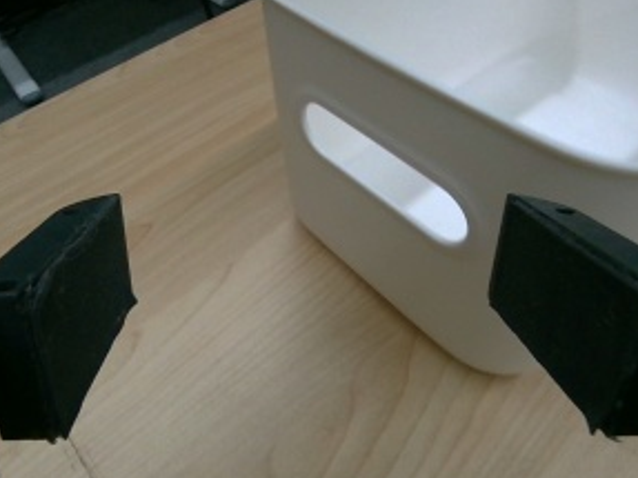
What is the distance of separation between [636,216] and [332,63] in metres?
0.11

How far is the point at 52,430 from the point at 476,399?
0.20 metres

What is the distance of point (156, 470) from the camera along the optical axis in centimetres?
21.2

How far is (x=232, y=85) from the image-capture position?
0.39 m

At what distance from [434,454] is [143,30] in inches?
73.15

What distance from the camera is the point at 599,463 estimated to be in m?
0.21

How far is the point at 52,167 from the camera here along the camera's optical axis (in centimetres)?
33.9

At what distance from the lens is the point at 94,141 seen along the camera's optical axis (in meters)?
0.35

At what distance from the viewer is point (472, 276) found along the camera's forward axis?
0.625 ft

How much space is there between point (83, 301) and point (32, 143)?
1.141 ft

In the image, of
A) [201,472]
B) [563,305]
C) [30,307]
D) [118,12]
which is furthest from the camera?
[118,12]

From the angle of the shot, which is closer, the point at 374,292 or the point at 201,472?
the point at 201,472

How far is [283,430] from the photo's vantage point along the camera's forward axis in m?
0.22

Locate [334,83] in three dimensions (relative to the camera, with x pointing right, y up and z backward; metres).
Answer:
(0.006, 0.061, -0.189)

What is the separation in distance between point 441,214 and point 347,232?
0.243 feet

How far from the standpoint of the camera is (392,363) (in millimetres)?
243

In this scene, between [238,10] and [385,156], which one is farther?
[238,10]

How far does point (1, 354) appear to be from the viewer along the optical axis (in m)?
0.06

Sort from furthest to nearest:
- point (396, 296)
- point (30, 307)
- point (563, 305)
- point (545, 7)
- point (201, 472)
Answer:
point (545, 7), point (396, 296), point (201, 472), point (563, 305), point (30, 307)

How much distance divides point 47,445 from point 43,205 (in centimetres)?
16.8

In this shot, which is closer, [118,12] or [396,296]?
[396,296]

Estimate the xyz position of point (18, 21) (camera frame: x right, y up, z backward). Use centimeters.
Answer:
(-114.7, 83.4, -175.2)

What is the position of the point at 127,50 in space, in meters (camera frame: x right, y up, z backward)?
(-0.668, 0.660, -1.634)
